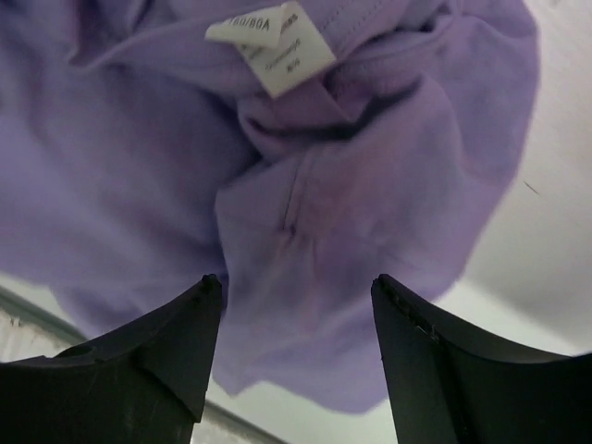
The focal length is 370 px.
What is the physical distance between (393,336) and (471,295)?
4.87 inches

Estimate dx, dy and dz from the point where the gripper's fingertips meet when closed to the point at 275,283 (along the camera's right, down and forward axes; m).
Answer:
(-0.009, 0.003, 0.011)

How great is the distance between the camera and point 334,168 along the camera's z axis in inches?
5.58

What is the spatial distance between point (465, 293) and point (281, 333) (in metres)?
0.114

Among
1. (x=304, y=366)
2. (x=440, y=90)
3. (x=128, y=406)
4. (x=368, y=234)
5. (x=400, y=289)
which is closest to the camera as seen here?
(x=128, y=406)

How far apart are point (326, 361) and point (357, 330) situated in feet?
0.101

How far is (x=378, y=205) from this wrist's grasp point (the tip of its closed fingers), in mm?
51

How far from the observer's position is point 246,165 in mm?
157

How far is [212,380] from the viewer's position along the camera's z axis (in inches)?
11.08

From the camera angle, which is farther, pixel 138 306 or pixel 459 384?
pixel 138 306

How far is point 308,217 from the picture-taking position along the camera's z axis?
146 mm

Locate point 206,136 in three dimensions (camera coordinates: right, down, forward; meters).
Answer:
(-0.039, -0.037, 0.152)

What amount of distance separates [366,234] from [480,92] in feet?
0.257

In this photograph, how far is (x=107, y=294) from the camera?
0.182 metres

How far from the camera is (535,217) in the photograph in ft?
0.617

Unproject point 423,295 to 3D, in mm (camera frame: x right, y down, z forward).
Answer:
(64, 37, 190)

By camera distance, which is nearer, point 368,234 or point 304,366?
point 368,234

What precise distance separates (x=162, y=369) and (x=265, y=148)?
0.295 feet

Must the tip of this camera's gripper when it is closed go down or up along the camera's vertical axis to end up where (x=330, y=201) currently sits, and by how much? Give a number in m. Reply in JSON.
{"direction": "up", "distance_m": 0.033}

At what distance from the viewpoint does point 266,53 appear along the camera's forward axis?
0.117 m

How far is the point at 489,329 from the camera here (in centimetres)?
22.5

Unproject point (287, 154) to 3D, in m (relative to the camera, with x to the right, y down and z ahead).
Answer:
(-0.005, -0.027, 0.144)

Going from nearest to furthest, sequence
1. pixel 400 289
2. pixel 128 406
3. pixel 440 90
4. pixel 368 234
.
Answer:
pixel 128 406 < pixel 400 289 < pixel 440 90 < pixel 368 234

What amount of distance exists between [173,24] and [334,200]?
85 mm

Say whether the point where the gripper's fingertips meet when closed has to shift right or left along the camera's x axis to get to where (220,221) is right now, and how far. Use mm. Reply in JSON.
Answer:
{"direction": "left", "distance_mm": 32}

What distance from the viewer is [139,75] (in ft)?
0.459

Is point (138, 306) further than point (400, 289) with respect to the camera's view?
Yes
